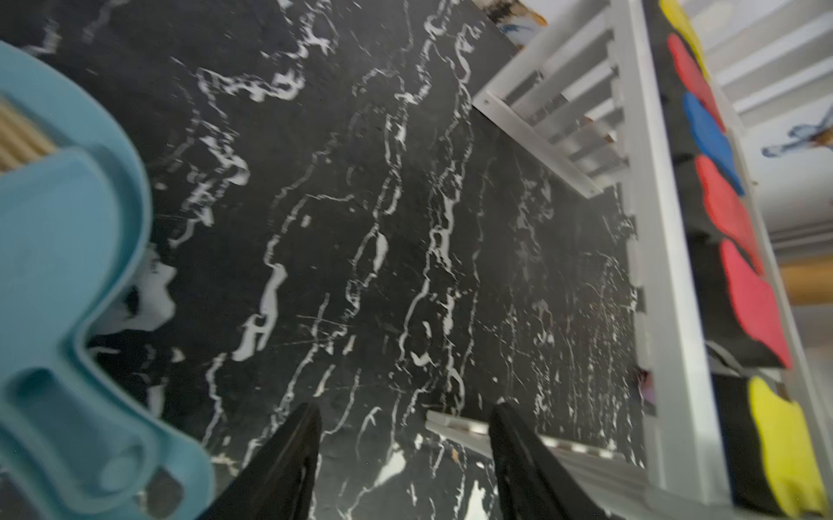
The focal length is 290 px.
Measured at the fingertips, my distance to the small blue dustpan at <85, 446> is 109 mm.
